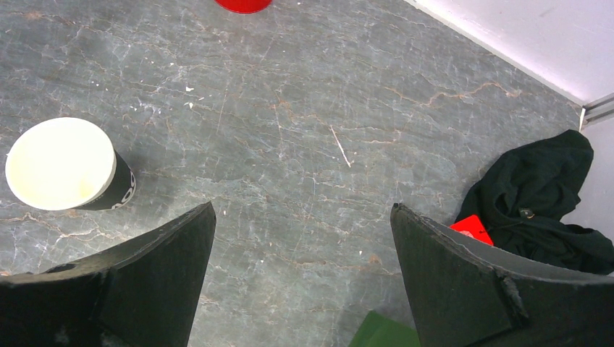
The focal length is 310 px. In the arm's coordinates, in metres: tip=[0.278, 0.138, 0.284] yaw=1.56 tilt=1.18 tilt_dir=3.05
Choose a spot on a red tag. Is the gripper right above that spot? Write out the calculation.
Red tag: pixel (474, 228)
Spot straight below the gripper: (266, 244)
Offset right in the image ≈ 0.285 m
Offset up in the image ≈ 0.023 m
Image right, in the arm's axes = (cos(yaw), sin(yaw)) = (cos(1.56), sin(1.56)) = (0.011, 1.000)
Image up, in the arm's axes = (-sin(yaw), cos(yaw)) = (-1.000, 0.011)
Move = offset right × image right + offset up × image up = 0.285 × (0.011, 1.000) + 0.023 × (-1.000, 0.011) = (-0.020, 0.285) m
Goal = tip + move = (0.278, 0.138) + (-0.020, 0.285) = (0.258, 0.423) m
Distance to move = √((-0.020)² + 0.285²) = 0.286 m
Lined up (within 0.02 m)? 0.286 ≥ 0.02, so no
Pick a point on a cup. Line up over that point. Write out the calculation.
Cup: pixel (66, 170)
Spot straight below the gripper: (266, 244)
Offset right in the image ≈ -0.194 m
Offset up in the image ≈ 0.060 m
Image right, in the arm's axes = (cos(yaw), sin(yaw)) = (cos(1.56), sin(1.56)) = (0.011, 1.000)
Image up, in the arm's axes = (-sin(yaw), cos(yaw)) = (-1.000, 0.011)
Move = offset right × image right + offset up × image up = -0.194 × (0.011, 1.000) + 0.060 × (-1.000, 0.011) = (-0.062, -0.193) m
Goal = tip + move = (0.278, 0.138) + (-0.062, -0.193) = (0.216, -0.055) m
Distance to move = √((-0.062)² + (-0.193)²) = 0.203 m
Lined up already (within 0.02 m)? 0.203 ≥ 0.02, so no
